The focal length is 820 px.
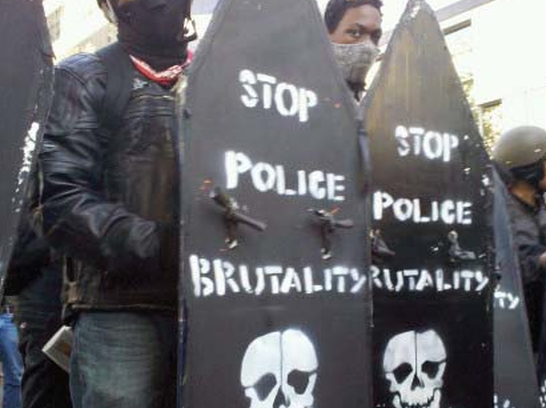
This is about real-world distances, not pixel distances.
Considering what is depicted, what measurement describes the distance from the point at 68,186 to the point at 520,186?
1967 millimetres

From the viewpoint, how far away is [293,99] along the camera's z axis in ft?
6.86

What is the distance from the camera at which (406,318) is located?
230cm

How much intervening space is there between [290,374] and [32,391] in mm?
1081

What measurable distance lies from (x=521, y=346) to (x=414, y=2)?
3.69 feet

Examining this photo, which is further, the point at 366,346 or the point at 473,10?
the point at 473,10

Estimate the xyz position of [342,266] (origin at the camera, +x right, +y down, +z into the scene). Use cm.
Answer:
(18, 16, 211)

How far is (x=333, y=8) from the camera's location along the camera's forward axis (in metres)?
3.03

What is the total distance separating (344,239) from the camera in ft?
6.97

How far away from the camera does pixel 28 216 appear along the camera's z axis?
2395 millimetres

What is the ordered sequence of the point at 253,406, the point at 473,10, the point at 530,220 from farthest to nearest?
the point at 473,10
the point at 530,220
the point at 253,406

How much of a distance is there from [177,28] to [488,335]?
4.12 feet

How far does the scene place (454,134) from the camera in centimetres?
248

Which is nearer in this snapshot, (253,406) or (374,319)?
(253,406)

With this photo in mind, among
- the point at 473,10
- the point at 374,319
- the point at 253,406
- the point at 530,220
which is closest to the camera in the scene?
the point at 253,406

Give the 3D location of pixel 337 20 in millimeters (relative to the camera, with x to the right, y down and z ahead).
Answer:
(233, -660, 2972)

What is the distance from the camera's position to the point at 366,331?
213 cm

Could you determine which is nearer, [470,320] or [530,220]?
[470,320]

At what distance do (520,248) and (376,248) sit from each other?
0.93 metres

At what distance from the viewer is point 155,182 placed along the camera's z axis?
203 cm

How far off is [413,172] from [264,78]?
0.59 m

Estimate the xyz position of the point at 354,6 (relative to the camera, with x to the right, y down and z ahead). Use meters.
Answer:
(0.29, -0.70, 2.92)

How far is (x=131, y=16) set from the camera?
2.18 meters
